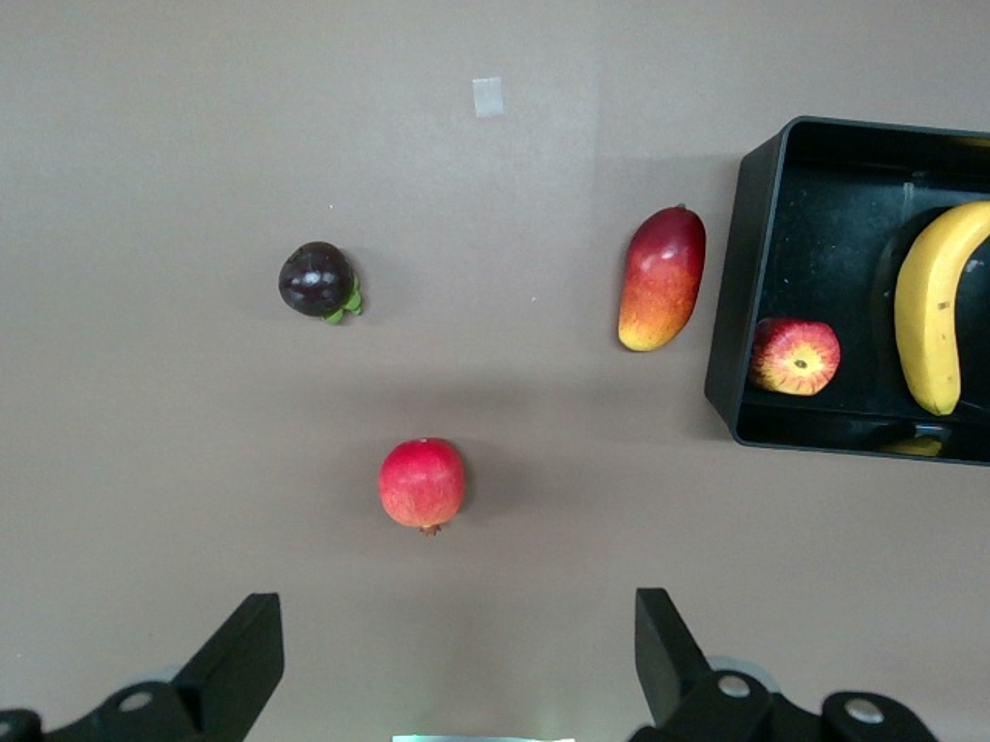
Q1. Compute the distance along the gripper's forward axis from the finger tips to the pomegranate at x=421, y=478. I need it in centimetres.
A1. 34 cm.

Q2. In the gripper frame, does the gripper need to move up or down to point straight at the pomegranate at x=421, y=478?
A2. You'd move down.

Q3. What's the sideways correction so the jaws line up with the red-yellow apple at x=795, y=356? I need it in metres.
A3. 0.25 m right or so.

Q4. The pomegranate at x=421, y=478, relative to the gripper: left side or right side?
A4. For the pomegranate at x=421, y=478, it's left.

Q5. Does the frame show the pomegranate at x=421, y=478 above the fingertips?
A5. Yes.

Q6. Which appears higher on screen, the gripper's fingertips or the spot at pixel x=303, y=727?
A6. In the camera image, the gripper's fingertips appear higher than the spot at pixel x=303, y=727.

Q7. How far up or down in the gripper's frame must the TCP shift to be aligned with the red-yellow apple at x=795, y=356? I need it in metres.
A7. Move the gripper 0.05 m up.

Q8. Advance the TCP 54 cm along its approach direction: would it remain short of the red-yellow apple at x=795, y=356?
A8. no

